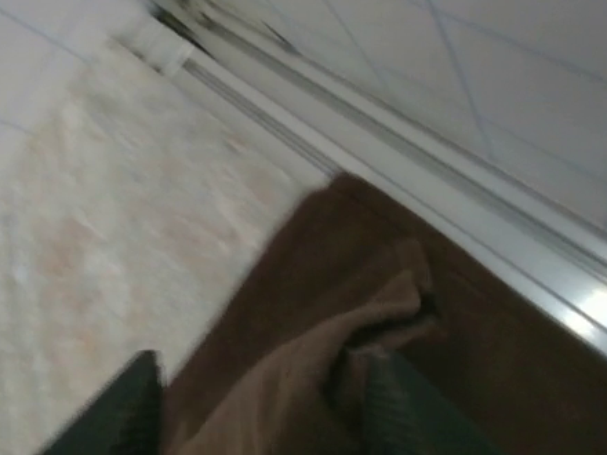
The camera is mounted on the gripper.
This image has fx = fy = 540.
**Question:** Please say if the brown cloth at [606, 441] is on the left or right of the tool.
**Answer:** right

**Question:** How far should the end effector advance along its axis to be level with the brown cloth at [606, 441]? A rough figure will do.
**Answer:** 7cm

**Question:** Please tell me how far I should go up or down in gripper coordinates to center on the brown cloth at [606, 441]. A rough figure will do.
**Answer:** down by 11cm

